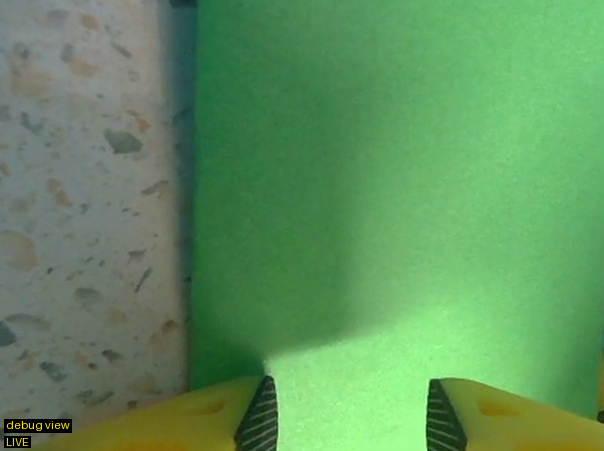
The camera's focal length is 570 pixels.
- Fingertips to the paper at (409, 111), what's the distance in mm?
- 49 mm
